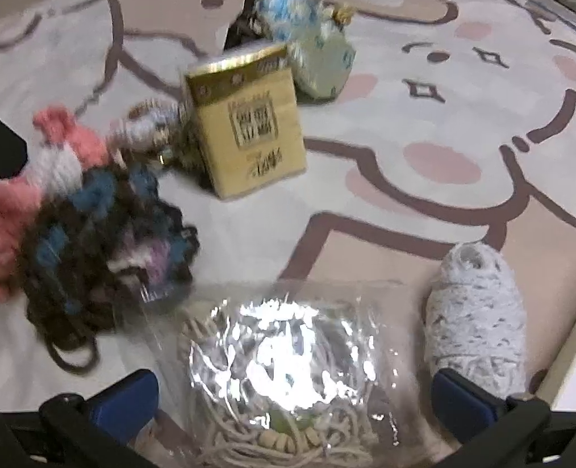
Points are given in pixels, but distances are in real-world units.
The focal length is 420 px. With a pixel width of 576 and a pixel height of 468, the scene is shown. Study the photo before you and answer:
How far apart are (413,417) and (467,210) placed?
0.122m

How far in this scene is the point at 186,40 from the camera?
343mm

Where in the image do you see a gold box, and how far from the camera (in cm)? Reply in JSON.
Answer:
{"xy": [249, 123], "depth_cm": 21.0}

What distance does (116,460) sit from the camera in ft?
0.195

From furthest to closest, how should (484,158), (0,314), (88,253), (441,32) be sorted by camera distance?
(441,32), (484,158), (0,314), (88,253)

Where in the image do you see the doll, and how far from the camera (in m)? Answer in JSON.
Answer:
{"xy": [4, 209], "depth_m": 0.178}

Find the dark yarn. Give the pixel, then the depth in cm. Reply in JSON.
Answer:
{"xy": [107, 243], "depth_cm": 16.2}

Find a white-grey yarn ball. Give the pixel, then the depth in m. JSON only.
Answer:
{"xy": [476, 321], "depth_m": 0.151}

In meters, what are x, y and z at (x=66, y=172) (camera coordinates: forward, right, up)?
(0.203, -0.118, 0.035)

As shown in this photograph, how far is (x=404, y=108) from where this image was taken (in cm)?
27.9

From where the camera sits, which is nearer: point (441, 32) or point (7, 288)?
point (7, 288)

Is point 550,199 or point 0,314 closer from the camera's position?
point 0,314

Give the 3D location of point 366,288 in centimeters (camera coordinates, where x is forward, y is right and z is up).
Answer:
(19.6, 3.7, -2.5)

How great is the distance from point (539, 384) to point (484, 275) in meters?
0.068

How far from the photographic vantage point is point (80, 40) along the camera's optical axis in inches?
14.00

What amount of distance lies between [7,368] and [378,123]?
0.865 feet

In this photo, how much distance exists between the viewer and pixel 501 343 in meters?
0.145

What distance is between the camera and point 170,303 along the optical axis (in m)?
0.177

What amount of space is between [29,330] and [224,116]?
148 millimetres

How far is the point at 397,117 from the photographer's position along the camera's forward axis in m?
0.273

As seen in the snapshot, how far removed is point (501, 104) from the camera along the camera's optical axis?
285 mm

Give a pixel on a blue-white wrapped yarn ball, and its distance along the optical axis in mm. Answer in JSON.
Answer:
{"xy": [312, 38], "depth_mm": 254}
